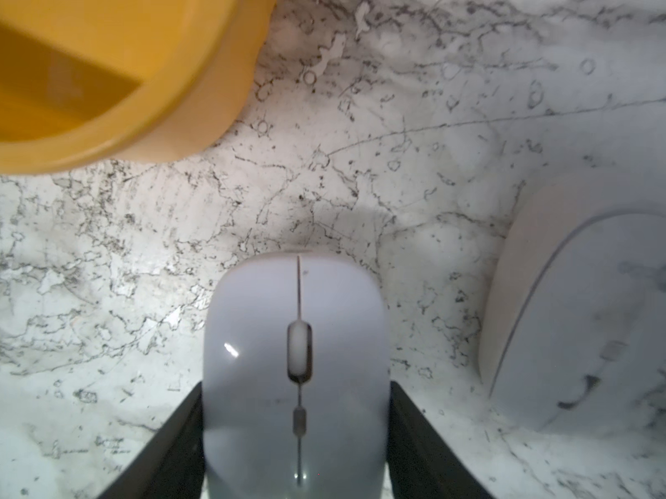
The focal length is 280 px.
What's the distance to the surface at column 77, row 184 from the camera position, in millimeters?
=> 110 millimeters
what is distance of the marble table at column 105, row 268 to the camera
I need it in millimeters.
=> 114 millimeters
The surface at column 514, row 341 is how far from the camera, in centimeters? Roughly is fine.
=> 11 centimeters
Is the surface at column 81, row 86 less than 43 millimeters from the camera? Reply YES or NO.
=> NO
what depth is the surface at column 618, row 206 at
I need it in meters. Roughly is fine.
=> 0.10 meters
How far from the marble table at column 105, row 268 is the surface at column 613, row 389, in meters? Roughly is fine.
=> 0.20 meters
